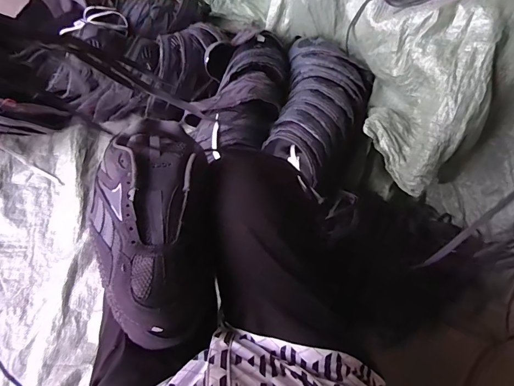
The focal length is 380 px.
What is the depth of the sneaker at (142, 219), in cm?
43.0
